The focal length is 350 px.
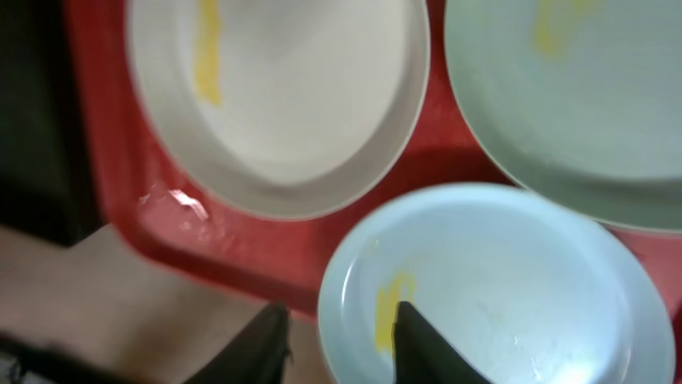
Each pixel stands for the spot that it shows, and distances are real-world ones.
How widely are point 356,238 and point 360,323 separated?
67 millimetres

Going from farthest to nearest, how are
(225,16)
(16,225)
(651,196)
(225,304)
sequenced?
(16,225)
(225,304)
(225,16)
(651,196)

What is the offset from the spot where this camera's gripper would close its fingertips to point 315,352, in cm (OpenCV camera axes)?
(-1.8, 9.9, 19.1)

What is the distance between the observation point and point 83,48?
0.816 ft

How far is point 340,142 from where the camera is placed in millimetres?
221

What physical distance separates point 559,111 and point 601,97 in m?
0.02

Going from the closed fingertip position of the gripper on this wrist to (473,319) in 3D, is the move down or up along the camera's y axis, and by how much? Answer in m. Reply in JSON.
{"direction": "down", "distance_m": 0.048}

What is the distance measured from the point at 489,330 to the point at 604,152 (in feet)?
0.41

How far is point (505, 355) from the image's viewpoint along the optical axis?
0.726ft

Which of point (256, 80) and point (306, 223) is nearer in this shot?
point (256, 80)

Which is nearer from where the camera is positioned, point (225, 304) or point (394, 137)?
point (394, 137)

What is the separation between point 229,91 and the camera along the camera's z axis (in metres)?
0.24

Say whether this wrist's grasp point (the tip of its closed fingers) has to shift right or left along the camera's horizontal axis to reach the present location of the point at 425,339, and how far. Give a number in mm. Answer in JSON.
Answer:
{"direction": "right", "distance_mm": 18}

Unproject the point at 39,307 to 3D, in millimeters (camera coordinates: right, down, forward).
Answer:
(-367, 144, 422)

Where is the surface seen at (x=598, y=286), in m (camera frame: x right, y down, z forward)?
(0.145, 0.053, 0.190)

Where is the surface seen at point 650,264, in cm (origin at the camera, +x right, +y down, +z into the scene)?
(16.5, 3.9, 18.0)

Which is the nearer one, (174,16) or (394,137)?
(394,137)

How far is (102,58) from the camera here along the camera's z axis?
0.26 meters

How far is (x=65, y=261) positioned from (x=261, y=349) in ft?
1.36

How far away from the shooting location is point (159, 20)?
0.22 metres

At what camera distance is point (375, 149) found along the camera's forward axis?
0.20 meters

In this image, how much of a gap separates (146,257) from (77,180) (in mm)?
84

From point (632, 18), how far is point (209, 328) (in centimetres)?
36.8

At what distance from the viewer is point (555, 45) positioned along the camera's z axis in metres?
0.17

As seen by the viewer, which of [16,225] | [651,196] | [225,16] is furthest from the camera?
[16,225]

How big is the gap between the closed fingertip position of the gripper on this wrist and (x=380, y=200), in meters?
0.14

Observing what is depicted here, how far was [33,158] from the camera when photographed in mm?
301
